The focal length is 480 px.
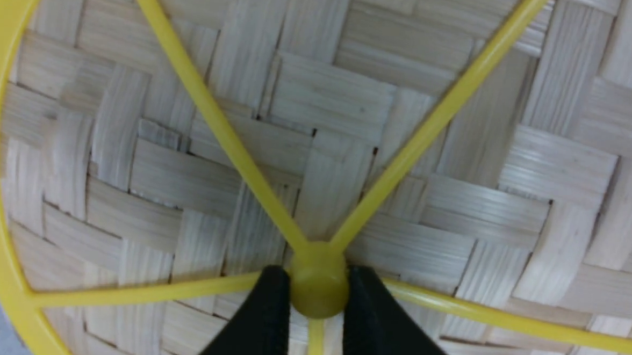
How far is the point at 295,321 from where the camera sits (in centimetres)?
12.6

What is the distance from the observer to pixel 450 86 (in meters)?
0.11

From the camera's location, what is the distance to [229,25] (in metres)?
0.11

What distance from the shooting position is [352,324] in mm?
102

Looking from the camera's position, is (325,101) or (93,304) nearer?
(325,101)

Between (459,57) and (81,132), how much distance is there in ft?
0.29

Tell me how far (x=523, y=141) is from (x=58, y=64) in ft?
0.36

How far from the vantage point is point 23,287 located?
0.14m

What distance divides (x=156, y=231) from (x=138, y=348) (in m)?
0.04

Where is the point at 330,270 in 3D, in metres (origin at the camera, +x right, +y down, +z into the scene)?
(0.003, 0.021, 0.108)

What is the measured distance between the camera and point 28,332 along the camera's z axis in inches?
5.46

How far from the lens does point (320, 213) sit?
11.8cm

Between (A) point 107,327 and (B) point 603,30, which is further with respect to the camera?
(A) point 107,327

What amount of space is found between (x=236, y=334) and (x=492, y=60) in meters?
0.08

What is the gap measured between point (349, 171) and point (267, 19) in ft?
0.13

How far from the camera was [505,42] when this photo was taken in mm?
104

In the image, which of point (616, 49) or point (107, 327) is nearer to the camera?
point (616, 49)

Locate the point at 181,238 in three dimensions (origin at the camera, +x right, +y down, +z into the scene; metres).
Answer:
(-0.034, 0.015, 0.122)

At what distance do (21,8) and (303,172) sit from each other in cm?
7.6

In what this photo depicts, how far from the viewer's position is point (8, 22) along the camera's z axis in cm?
11.3

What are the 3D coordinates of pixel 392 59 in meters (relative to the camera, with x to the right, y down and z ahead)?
(0.017, -0.026, 0.107)
